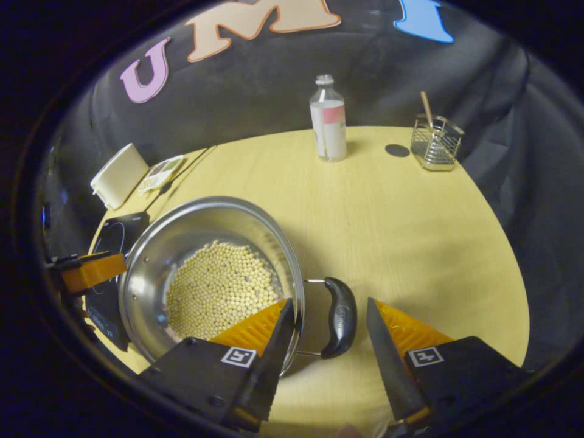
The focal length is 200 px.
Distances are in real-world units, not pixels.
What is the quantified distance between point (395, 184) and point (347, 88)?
0.997 ft

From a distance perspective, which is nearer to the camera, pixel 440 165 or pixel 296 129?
pixel 440 165

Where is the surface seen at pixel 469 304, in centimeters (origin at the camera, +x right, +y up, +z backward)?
(21.2, -12.3, -14.3)

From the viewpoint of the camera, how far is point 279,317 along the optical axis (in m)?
0.115

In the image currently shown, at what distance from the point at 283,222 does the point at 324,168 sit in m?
0.154

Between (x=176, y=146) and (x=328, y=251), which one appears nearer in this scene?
(x=328, y=251)

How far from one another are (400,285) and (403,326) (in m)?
0.125

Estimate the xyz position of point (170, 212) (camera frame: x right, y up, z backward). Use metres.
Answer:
(-0.184, 0.012, -0.250)

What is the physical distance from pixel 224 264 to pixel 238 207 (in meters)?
0.104

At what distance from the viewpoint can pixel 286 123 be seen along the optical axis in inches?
19.20

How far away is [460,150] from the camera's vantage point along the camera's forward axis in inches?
16.17

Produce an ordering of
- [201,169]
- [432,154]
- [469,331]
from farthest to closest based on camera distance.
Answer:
1. [201,169]
2. [432,154]
3. [469,331]

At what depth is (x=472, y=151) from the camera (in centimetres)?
38.5

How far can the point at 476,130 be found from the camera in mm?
321

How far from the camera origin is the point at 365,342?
0.161m

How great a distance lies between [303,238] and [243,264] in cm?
9.3

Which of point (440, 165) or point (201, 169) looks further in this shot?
point (201, 169)

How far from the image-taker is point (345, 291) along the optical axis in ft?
0.470

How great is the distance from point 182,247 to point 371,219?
11.75 inches

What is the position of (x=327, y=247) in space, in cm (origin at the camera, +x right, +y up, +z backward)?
(4.6, -4.3, -25.3)

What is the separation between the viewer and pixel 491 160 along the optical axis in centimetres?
36.0

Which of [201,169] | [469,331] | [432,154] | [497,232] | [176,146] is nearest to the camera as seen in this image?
[469,331]

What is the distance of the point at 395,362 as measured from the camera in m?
0.056
